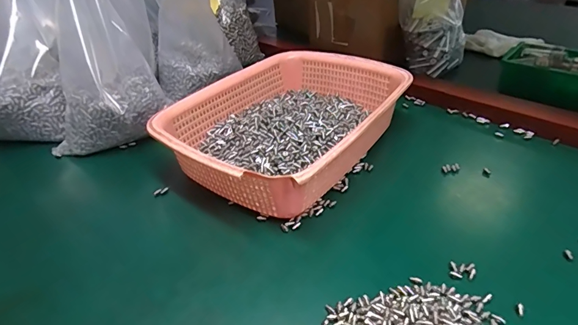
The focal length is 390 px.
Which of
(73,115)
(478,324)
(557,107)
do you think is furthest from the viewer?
(557,107)

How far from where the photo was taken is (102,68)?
0.492 meters

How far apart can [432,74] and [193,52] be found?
0.386 meters

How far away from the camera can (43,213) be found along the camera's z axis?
58.4cm

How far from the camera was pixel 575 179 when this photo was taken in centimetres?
43.0

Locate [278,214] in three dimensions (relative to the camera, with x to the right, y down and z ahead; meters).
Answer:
(-0.010, 0.051, 0.386)

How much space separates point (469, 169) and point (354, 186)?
0.137 meters

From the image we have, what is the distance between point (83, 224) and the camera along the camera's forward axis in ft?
1.933

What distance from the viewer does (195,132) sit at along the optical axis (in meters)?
0.492

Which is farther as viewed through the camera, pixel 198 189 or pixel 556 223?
pixel 198 189

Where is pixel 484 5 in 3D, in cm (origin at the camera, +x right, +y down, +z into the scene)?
(49.9, -40.1, 100.0)

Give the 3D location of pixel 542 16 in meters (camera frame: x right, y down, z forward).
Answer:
(0.623, -0.359, 0.965)

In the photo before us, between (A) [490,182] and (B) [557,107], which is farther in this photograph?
(B) [557,107]

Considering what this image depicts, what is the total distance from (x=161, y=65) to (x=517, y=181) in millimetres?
504

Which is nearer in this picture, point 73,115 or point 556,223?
point 556,223

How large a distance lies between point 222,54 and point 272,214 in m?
0.297

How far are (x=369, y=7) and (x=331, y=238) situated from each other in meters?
0.416

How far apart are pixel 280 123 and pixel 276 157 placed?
0.058 meters

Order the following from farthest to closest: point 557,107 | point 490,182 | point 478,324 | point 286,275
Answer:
1. point 557,107
2. point 490,182
3. point 286,275
4. point 478,324

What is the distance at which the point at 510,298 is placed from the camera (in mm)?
312

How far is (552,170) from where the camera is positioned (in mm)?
446

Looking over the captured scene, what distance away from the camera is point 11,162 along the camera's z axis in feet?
1.822

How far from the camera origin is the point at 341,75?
1.863 feet
